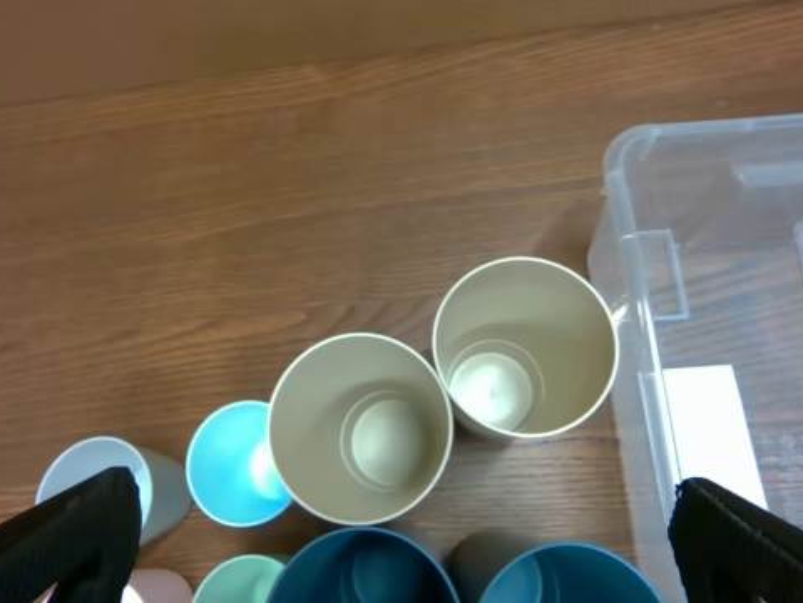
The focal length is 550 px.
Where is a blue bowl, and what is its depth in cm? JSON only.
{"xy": [238, 491], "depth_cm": 36.7}
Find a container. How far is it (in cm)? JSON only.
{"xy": [767, 258], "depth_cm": 44.2}
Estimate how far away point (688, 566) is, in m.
0.090
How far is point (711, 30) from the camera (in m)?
0.515
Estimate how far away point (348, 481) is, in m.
0.327
